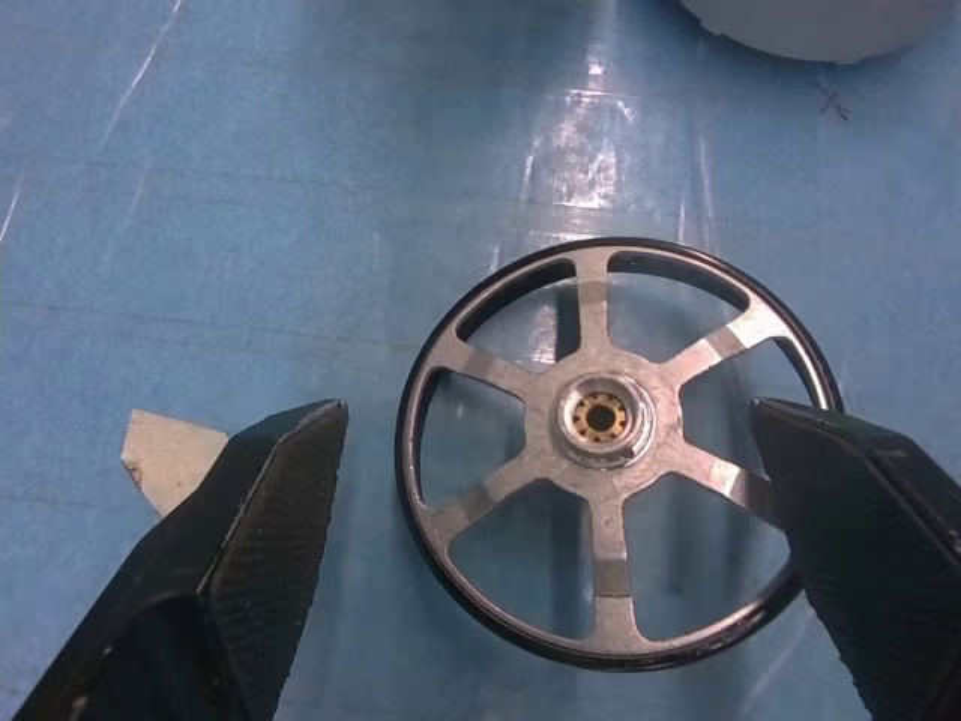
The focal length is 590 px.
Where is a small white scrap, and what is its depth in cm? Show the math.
Location: (170, 452)
Edge pixels: (157, 511), (180, 421)
Span in the image = sqrt((180 - 157)^2 + (511 - 421)^2) = 93 px
Actual span ≈ 2.2 cm
Depth = focal length * actual span / span in the image = 590 * 2.2 / 93 = 14.0 cm
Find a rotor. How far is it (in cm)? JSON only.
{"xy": [614, 452], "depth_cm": 10.8}
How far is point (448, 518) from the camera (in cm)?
11.3
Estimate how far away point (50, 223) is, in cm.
15.5
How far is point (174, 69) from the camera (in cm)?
16.4
